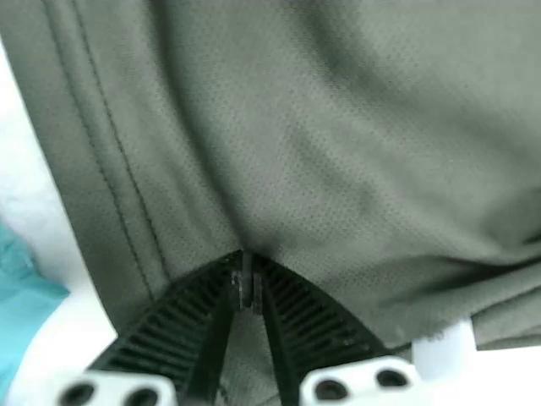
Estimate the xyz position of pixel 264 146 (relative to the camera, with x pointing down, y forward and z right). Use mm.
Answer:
(-17, 115, -2)

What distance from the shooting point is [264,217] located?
123 millimetres

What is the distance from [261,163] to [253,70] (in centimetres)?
2.7

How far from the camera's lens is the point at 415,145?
0.387ft

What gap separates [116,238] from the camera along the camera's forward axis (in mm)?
127

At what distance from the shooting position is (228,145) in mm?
113

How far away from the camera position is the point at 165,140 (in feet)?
0.387

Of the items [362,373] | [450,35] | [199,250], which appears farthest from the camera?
[199,250]

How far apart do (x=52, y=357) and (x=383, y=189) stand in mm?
136

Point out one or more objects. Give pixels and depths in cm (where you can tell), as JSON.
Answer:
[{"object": "white tag", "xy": [440, 353]}, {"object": "dark shirt", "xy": [322, 153], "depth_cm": 11.6}]

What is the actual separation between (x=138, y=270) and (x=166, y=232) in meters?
0.016

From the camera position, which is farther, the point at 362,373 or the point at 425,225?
the point at 425,225

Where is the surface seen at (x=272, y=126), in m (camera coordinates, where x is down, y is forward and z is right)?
(-0.023, 0.113, 0.001)

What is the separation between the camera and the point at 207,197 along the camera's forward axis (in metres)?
0.125

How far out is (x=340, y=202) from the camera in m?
0.122

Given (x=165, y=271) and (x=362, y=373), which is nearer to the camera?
(x=362, y=373)

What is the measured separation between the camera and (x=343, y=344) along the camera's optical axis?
0.083 m

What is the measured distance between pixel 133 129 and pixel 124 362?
6.8 cm
